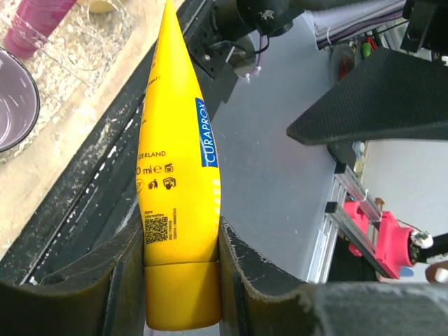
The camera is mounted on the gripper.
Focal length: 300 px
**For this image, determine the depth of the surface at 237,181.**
0.527 metres

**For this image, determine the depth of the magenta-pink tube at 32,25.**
0.241 metres

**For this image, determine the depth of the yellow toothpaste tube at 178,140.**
0.123 metres

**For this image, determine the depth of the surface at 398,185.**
2.596 metres

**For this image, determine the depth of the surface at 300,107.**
0.696 metres

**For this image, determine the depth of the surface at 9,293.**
0.035 metres

